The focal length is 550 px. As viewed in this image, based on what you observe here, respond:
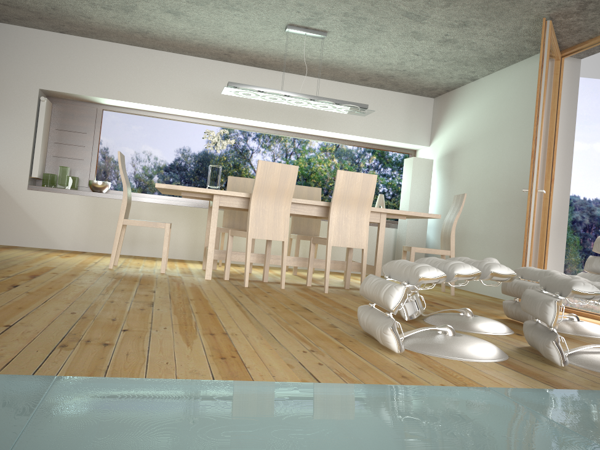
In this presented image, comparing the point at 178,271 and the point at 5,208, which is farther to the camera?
the point at 5,208

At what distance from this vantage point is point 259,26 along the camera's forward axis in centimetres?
534

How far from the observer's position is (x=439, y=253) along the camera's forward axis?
211 inches

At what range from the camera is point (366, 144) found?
754 centimetres

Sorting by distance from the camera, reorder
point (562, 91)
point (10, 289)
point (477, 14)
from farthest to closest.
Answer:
point (562, 91) → point (477, 14) → point (10, 289)

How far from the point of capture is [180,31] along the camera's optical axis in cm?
572

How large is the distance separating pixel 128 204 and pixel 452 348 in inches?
132

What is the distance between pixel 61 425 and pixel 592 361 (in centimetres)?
225

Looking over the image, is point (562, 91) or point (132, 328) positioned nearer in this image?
point (132, 328)

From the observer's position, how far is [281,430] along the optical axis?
1.35 meters

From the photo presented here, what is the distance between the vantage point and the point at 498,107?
587cm

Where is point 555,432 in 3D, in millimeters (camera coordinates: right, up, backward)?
(717, -581, -1541)

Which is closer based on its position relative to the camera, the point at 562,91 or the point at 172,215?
the point at 562,91

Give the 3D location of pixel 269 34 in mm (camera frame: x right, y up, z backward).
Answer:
(-308, 1946, -5539)

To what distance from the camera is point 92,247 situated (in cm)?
630

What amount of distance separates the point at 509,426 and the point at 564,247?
4283 mm

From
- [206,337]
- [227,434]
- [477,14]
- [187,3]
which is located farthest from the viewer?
[187,3]

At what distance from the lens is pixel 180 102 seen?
652 cm

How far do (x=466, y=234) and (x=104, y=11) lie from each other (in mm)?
4528

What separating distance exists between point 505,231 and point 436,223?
146 centimetres

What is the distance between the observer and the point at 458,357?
239cm

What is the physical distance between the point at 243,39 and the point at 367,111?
1.57m

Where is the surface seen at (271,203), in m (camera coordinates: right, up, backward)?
(-0.23, 0.18, -4.47)
